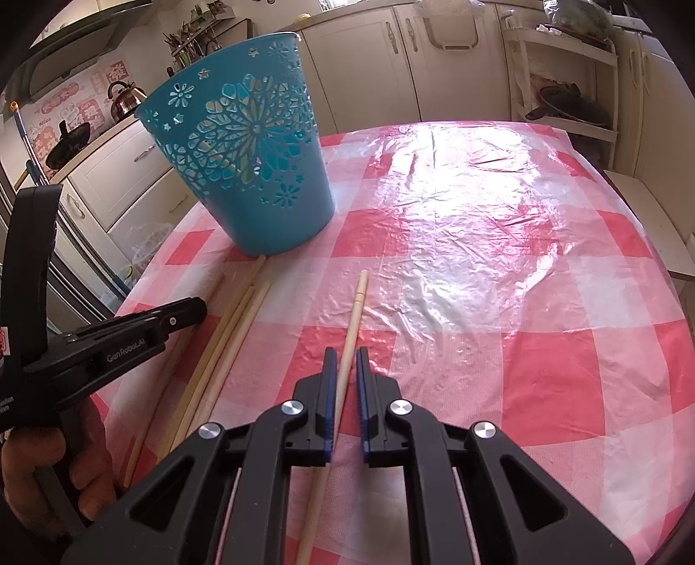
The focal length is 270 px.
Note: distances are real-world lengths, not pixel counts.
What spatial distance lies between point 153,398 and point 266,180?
0.588 feet

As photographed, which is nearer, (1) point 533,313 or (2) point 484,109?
(1) point 533,313

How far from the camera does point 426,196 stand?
0.210m

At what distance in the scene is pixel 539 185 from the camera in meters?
0.179

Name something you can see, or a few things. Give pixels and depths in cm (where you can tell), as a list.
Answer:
- red-checked tablecloth (500, 261): 14.6 cm
- teal cut-out basket (252, 174): 15.6 cm
- separate chopstick (359, 296): 16.2 cm
- kettle (126, 98)

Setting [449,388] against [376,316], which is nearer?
[449,388]

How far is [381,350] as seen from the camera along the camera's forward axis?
0.440ft

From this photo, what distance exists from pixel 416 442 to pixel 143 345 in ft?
0.391

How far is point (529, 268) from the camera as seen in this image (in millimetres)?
135

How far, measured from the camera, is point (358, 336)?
14.3 cm

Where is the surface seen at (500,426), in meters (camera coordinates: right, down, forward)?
(0.065, 0.058, 0.089)

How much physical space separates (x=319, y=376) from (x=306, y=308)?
7.0 cm

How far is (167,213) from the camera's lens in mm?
1050

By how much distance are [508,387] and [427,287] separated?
0.074 m

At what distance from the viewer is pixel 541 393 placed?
3.57 inches

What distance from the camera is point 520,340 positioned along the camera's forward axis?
111 mm

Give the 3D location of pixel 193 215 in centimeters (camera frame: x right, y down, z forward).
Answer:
(-21.7, -10.6, 32.1)

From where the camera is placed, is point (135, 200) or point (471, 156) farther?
point (135, 200)
